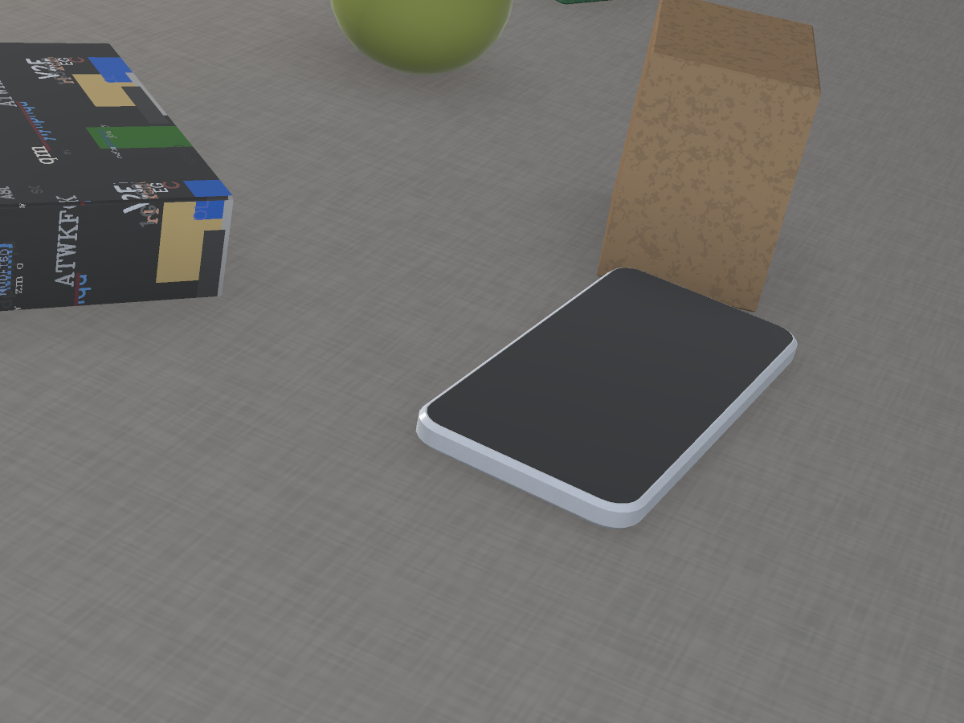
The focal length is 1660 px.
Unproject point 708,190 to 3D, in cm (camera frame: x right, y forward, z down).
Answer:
(7.7, 56.4, -5.8)

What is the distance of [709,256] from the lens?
575mm

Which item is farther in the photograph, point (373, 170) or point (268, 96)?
point (268, 96)

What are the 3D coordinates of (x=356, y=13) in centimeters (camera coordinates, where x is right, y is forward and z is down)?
(-5.3, 70.0, -14.7)

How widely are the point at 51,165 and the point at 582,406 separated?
0.576 ft

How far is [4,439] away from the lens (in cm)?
43.1

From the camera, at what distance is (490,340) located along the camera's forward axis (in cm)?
52.9

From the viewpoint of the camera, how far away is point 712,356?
52.9 cm

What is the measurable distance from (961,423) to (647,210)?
12.7cm

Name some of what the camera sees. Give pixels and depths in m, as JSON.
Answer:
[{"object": "phone", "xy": [609, 396], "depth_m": 0.494}]

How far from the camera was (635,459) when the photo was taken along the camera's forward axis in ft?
1.524

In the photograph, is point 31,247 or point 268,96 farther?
point 268,96

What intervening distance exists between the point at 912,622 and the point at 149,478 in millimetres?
202

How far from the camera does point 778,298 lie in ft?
1.960

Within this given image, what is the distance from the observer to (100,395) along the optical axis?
1.502ft

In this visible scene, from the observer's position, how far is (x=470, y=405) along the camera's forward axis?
474 millimetres

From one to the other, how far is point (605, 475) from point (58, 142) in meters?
0.203

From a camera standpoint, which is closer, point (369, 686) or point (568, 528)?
point (369, 686)
